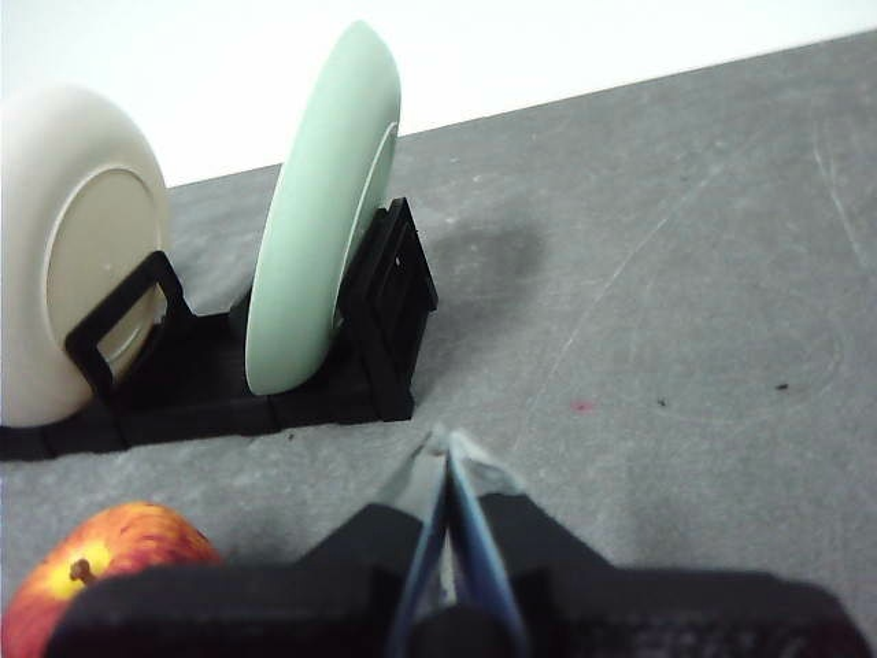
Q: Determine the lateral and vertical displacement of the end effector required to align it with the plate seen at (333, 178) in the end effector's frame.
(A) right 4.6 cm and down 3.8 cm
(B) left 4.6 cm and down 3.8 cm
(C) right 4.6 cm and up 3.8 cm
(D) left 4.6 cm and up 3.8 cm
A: D
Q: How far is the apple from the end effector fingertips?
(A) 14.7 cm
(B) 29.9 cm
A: A
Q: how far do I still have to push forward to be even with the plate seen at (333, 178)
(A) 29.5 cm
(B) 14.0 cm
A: B
